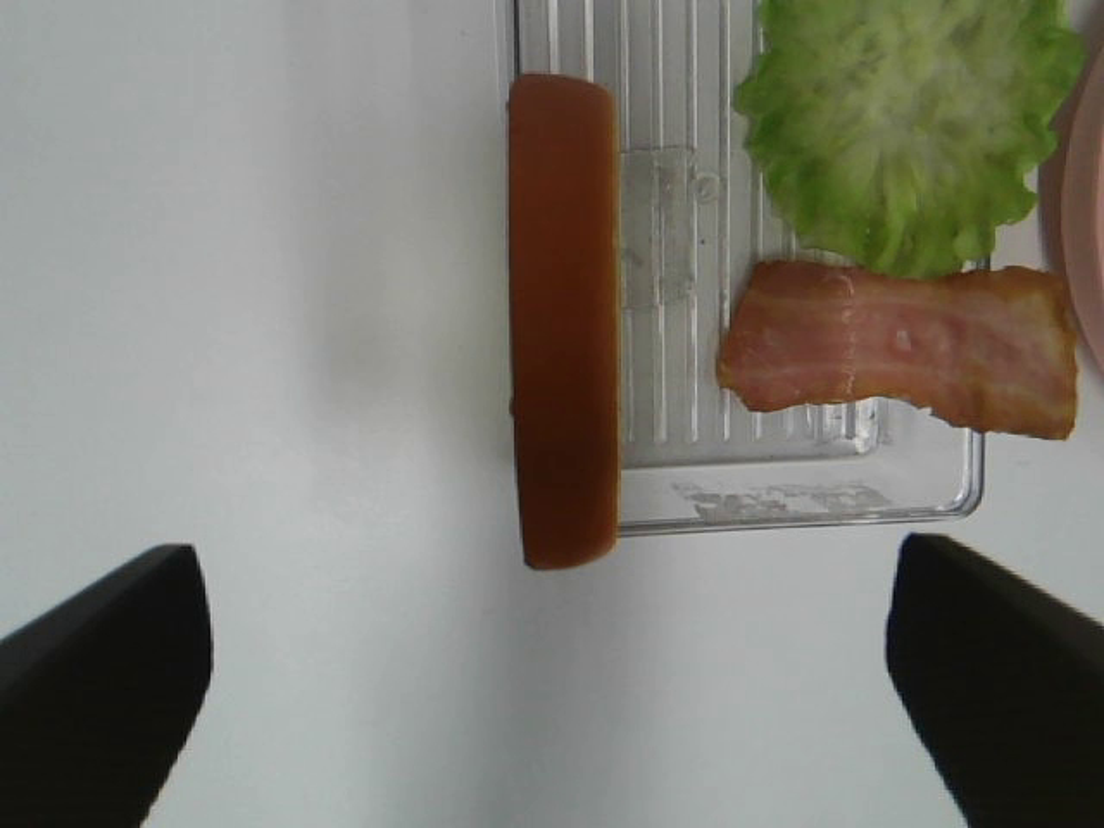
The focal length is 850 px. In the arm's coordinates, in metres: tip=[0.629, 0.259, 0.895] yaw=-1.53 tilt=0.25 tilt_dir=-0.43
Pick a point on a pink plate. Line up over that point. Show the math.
Pink plate: at (1082, 185)
Spot straight below the gripper: (523, 524)
Gap right in the image ~ 0.189 m
Gap up in the image ~ 0.073 m
Image right, in the arm's axes = (cos(yaw), sin(yaw)) = (cos(-1.53), sin(-1.53)) = (0.041, -0.999)
Image up, in the arm's axes = (-sin(yaw), cos(yaw)) = (0.999, 0.041)
Move = gap right * image right + gap up * image up = 0.189 * (0.041, -0.999) + 0.073 * (0.999, 0.041) = (0.081, -0.186) m
Goal = tip + move = (0.629, 0.259) + (0.081, -0.186) = (0.710, 0.073) m
Length of the move = sqrt(0.081**2 + (-0.186)**2) = 0.203 m
Already lined up (within 0.02 m)? 0.203 >= 0.02, so no
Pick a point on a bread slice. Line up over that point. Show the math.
Bread slice: at (564, 309)
Spot straight below the gripper: (523, 524)
Gap right in the image ~ 0.007 m
Gap up in the image ~ 0.040 m
Image right, in the arm's axes = (cos(yaw), sin(yaw)) = (cos(-1.53), sin(-1.53)) = (0.041, -0.999)
Image up, in the arm's axes = (-sin(yaw), cos(yaw)) = (0.999, 0.041)
Move = gap right * image right + gap up * image up = 0.007 * (0.041, -0.999) + 0.040 * (0.999, 0.041) = (0.040, -0.005) m
Goal = tip + move = (0.629, 0.259) + (0.040, -0.005) = (0.669, 0.254) m
Length of the move = sqrt(0.040**2 + (-0.005)**2) = 0.040 m
Already lined up (within 0.02 m)? 0.040 >= 0.02, so no
